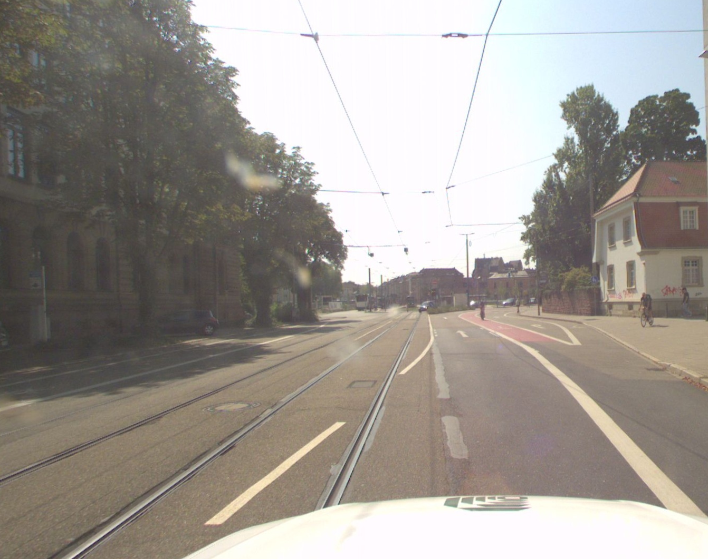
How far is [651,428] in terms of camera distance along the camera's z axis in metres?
5.43

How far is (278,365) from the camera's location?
13.2 metres

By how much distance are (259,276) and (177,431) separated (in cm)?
3448

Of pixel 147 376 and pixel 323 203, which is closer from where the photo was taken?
pixel 147 376

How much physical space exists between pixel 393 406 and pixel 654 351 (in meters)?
10.3

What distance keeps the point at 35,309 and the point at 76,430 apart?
18448 millimetres

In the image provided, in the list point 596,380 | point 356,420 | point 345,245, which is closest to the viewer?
point 356,420

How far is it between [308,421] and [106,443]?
7.06 ft

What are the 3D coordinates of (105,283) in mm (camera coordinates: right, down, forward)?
(-13316, 341, 33299)

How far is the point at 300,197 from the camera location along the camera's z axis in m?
38.6

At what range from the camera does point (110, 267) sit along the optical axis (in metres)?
33.4

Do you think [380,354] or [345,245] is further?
[345,245]

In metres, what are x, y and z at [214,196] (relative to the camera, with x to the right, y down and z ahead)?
(-5.41, -3.40, 23.80)

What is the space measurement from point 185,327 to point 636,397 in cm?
2657

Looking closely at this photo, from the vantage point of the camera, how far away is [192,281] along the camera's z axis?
143ft

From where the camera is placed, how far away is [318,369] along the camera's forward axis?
1199 cm

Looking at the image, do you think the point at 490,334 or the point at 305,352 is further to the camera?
the point at 490,334

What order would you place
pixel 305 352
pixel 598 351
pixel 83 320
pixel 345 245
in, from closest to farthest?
pixel 598 351 → pixel 305 352 → pixel 83 320 → pixel 345 245

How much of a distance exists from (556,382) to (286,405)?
4844 millimetres

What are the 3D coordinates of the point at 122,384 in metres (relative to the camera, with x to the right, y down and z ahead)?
(-4.39, 2.11, 11.62)

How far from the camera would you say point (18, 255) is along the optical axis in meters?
26.9

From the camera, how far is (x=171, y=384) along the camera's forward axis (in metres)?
11.0

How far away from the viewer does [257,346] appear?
788 inches
